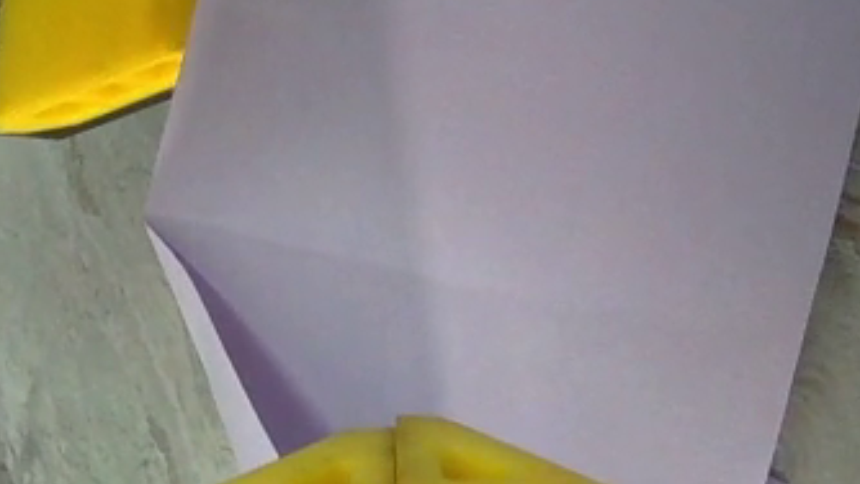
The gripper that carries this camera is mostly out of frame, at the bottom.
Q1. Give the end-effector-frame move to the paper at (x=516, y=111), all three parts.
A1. right 0.7 in; up 0.3 in; forward 2.4 in

